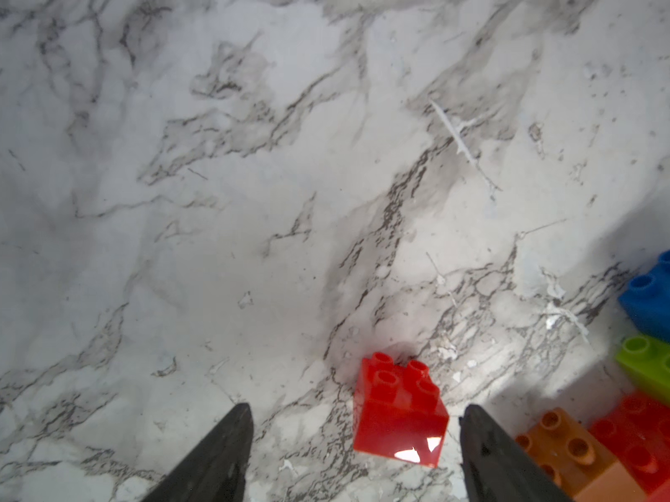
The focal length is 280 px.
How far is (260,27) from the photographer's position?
120 mm

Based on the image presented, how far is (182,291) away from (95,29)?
10.7cm

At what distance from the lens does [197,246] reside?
0.432ft

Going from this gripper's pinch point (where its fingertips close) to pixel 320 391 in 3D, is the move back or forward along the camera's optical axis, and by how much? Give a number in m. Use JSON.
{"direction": "forward", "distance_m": 0.042}

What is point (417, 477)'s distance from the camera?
0.137m

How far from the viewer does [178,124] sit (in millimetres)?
127

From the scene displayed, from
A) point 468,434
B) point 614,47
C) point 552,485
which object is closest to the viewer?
point 552,485

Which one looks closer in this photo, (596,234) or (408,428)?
(408,428)

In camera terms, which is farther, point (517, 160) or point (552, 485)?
point (517, 160)

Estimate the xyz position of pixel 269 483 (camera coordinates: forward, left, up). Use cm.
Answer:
(14.3, 3.2, -11.0)

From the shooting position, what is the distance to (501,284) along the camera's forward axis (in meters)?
0.125

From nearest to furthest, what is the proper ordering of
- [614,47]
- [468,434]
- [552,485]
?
1. [552,485]
2. [468,434]
3. [614,47]

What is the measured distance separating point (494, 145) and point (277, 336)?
127mm

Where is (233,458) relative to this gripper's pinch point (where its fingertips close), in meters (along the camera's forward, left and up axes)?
(-0.013, 0.035, -0.003)

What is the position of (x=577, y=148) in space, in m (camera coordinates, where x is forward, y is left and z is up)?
(0.117, -0.106, 0.042)

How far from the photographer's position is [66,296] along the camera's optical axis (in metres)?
0.138

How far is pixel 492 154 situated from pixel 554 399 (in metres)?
0.114

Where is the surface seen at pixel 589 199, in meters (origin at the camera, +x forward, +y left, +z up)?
(0.118, -0.114, 0.021)

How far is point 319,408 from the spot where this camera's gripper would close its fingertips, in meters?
0.049

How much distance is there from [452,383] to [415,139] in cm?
10.8

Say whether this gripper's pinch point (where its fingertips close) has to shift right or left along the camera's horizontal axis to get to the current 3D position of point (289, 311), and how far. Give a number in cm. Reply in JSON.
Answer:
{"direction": "left", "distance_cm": 2.7}

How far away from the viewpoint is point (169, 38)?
12.3 cm

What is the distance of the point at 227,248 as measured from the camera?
13.1 cm

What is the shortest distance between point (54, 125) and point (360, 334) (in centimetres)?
15.8

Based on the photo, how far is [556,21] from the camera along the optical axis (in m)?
0.112

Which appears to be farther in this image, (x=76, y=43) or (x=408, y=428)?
(x=76, y=43)

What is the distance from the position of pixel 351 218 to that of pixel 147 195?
90mm
